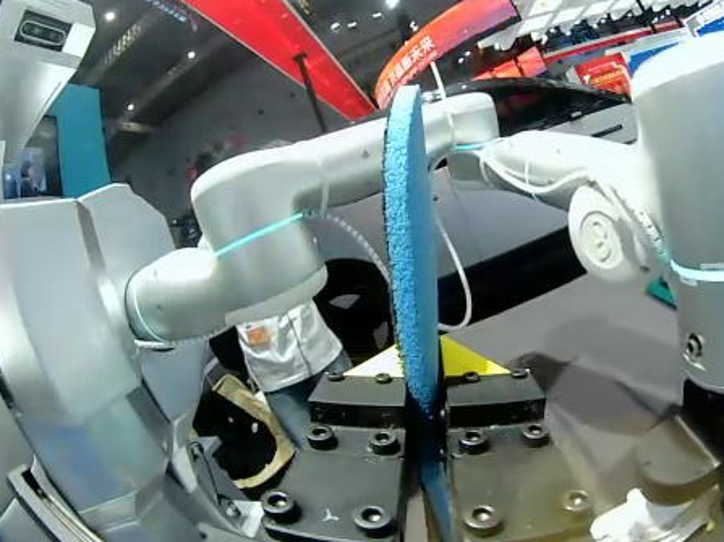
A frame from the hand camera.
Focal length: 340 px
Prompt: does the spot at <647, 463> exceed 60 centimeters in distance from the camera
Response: No.

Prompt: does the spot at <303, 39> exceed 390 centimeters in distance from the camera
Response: Yes.

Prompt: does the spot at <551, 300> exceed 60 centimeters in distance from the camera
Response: Yes.

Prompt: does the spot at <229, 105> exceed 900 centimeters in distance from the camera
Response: No.

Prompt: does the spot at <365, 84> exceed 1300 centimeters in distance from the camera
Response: No.

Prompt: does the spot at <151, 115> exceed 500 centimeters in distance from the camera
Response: Yes.

